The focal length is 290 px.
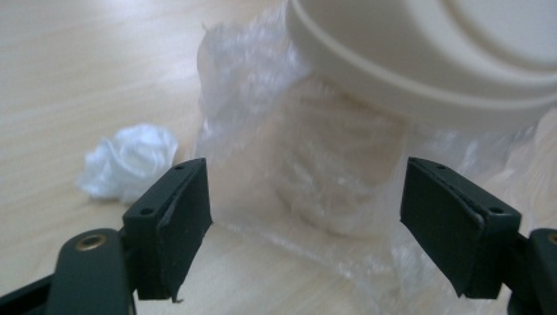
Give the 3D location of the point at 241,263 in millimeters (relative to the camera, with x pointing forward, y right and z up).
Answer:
(186, -25, -69)

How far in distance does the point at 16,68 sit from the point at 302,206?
0.957 feet

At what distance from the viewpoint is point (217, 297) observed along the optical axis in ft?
0.564

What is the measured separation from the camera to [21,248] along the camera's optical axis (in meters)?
0.173

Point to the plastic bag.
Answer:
(329, 177)

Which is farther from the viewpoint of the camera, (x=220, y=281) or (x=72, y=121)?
(x=72, y=121)

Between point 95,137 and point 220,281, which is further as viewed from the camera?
point 95,137

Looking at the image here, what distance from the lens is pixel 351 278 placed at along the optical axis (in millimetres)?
188

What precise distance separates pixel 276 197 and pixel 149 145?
0.101 m

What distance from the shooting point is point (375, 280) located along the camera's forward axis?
0.623ft

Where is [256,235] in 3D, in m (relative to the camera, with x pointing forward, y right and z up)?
(0.199, -0.015, -0.054)

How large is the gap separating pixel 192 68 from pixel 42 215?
0.613 ft

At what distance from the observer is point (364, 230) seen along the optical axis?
0.677 ft

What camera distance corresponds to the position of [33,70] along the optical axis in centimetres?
26.6

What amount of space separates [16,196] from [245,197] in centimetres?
15.4

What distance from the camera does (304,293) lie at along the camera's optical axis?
0.590 feet

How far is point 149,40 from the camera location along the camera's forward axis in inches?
12.64

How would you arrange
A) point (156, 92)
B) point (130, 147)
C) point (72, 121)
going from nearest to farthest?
point (130, 147)
point (72, 121)
point (156, 92)

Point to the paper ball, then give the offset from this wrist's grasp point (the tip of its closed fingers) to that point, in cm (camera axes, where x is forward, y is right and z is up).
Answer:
(133,160), offset (8.0, -10.9, 0.5)
